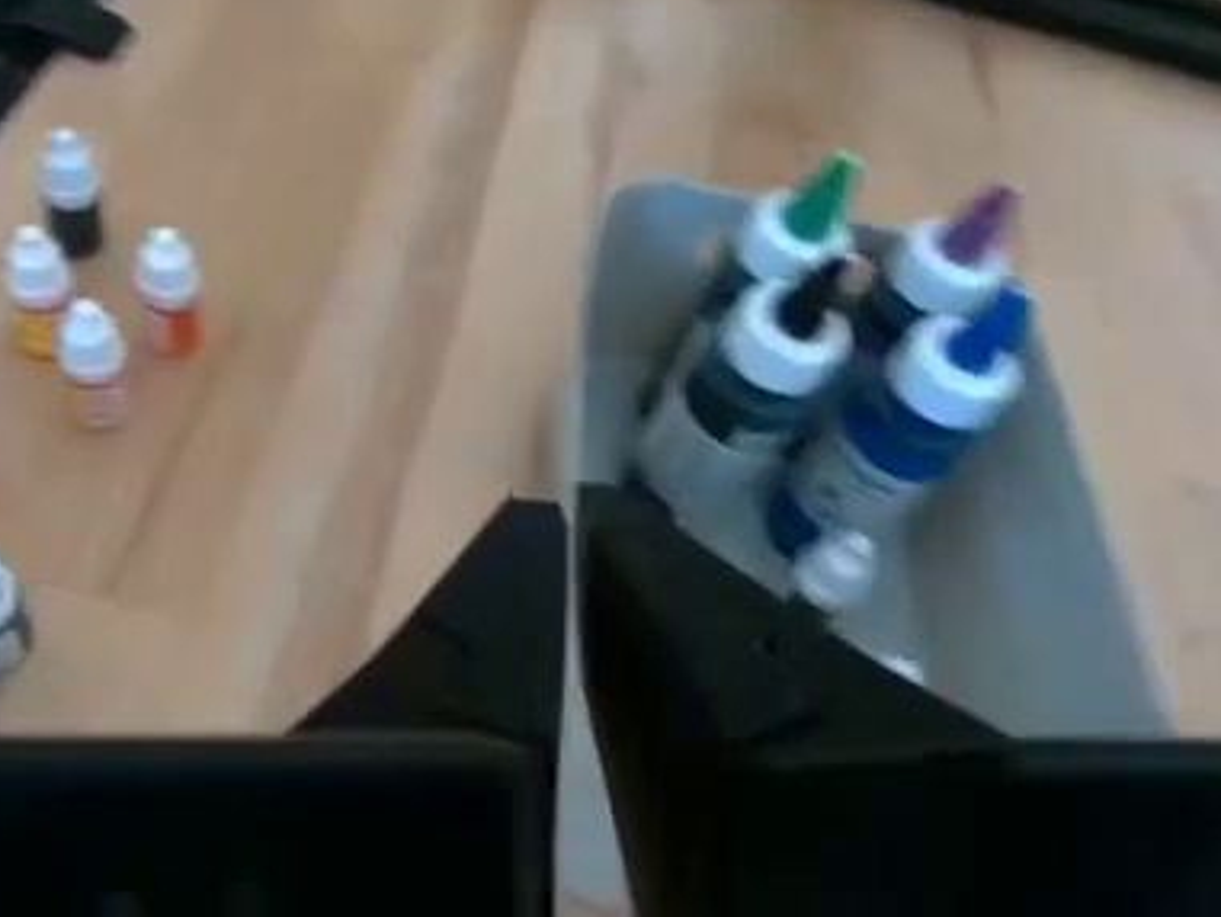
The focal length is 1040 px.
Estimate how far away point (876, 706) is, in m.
0.06
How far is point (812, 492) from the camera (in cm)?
31.9
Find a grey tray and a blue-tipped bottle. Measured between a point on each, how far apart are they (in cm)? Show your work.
Grey tray: at (998, 601), depth ~ 29.4 cm
Blue-tipped bottle: at (927, 405), depth ~ 27.4 cm
Gap in the image plane ~ 6.4 cm
Depth gap = 29.4 - 27.4 = 2.0 cm
Straight-line distance = sqrt(gap in the image plane**2 + depth gap**2) = sqrt(6.4**2 + 2.0**2) = 6.7 cm
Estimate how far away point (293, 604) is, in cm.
29.6
